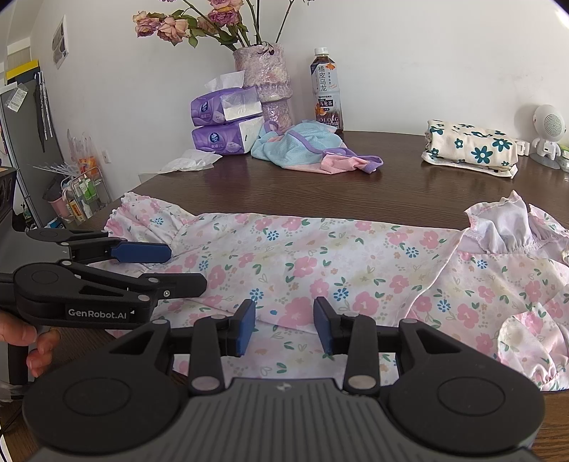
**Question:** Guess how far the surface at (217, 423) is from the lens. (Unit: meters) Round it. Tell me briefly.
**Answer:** In this image, the depth of the surface at (217, 423) is roughly 0.04m.

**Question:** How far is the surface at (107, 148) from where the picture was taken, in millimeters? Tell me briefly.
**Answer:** The surface at (107, 148) is at a depth of 1314mm.

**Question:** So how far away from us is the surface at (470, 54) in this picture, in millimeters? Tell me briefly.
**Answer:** From the viewpoint of this photo, the surface at (470, 54) is 378mm away.

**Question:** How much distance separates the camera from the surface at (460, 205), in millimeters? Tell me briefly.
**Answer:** The surface at (460, 205) is at a depth of 260mm.

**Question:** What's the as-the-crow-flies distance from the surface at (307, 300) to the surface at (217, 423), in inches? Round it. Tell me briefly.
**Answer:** The segment joining the surface at (307, 300) and the surface at (217, 423) has a length of 5in.

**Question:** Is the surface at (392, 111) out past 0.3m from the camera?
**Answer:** yep

